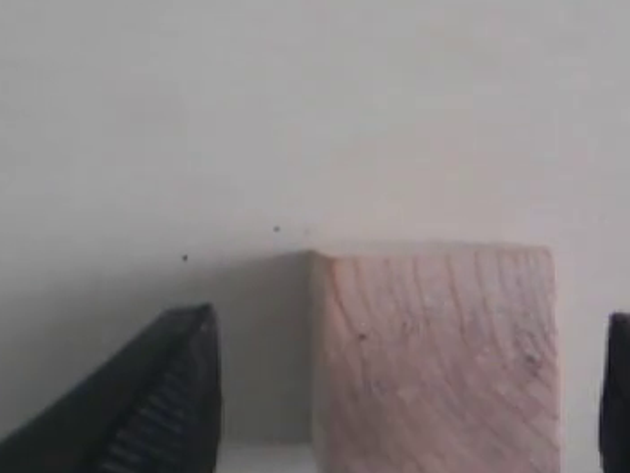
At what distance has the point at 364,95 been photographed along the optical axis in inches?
7.29

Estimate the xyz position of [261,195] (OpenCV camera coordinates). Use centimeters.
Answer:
(-1.1, -0.9, 18.4)

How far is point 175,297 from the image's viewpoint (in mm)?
183

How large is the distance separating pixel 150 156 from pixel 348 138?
0.04m

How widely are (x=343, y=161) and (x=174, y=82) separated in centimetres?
3.8

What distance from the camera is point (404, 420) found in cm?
13.0

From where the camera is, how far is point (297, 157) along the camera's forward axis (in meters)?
0.18

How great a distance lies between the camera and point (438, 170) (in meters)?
0.19

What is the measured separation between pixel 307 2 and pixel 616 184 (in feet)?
0.26

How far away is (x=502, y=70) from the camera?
0.616ft

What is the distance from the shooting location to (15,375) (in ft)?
0.59

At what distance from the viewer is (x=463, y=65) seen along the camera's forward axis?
187 mm

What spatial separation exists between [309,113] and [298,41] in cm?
1.5

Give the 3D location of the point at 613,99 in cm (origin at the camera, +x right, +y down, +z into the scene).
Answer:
(6.7, -3.1, 19.0)

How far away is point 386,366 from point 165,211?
7.1 centimetres

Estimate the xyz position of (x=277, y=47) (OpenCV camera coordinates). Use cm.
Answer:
(-0.8, -4.0, 18.4)

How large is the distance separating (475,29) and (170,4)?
2.56 inches

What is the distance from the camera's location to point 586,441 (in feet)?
0.63
